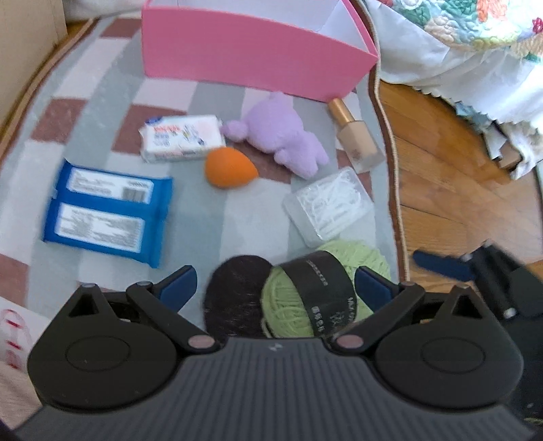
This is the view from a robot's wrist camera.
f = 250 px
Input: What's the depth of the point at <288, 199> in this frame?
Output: Approximately 10.2 in.
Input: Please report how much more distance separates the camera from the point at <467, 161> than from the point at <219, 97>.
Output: Approximately 7.9 in.
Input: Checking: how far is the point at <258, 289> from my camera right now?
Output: Approximately 8.9 in.
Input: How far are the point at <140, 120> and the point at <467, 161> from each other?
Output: Approximately 26.4 in.
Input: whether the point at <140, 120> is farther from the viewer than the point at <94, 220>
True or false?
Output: True.
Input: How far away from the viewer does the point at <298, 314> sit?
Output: Approximately 6.8 in.
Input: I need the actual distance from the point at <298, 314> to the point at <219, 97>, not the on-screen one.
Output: Approximately 10.1 in.
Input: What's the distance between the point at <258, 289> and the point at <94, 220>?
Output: Approximately 6.4 in.
